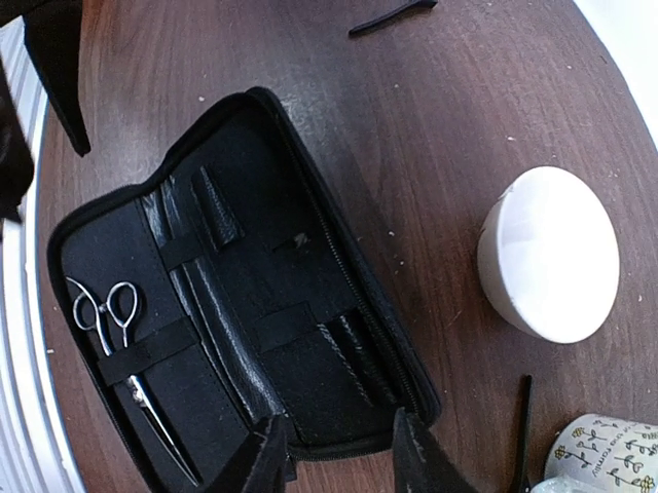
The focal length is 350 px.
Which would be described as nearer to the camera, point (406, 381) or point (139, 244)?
point (406, 381)

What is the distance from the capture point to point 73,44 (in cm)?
8.2

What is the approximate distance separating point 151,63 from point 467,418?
38.9cm

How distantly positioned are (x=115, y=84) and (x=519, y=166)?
0.364 metres

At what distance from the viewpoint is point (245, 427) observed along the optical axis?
0.196m

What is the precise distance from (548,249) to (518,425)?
0.484ft

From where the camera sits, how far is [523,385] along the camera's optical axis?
233 mm

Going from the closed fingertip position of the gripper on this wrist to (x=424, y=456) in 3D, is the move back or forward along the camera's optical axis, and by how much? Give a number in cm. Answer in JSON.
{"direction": "back", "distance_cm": 2.5}

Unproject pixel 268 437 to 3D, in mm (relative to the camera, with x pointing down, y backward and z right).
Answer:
(50, -80, -17)

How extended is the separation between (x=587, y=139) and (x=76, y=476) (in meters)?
0.569

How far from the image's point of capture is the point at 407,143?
262mm

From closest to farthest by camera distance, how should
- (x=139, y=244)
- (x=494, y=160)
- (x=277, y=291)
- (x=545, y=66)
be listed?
(x=277, y=291) → (x=139, y=244) → (x=494, y=160) → (x=545, y=66)

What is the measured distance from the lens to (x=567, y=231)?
0.194 m

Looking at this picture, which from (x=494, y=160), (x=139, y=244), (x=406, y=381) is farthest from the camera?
(x=494, y=160)

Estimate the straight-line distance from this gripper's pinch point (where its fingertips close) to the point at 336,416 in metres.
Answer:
0.100

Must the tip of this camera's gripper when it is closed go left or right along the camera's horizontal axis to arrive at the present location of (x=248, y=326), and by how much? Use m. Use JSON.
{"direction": "left", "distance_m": 0.053}

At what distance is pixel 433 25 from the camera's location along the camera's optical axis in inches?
11.73

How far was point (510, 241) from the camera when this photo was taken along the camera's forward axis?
0.608ft

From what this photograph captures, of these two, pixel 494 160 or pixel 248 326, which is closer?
pixel 248 326

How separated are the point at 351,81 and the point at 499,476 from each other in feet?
1.135

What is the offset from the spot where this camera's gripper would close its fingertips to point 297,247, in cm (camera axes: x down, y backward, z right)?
(-5.3, -9.3, -2.1)

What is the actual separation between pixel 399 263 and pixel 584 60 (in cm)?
39.3

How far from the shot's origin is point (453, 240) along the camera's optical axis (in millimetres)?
250

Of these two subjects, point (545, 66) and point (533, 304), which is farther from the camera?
point (545, 66)

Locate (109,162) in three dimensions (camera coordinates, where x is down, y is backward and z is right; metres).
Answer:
(-0.063, -0.228, -0.175)

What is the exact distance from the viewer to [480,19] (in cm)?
31.3

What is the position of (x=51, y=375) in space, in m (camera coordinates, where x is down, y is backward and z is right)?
(0.099, -0.189, -0.212)
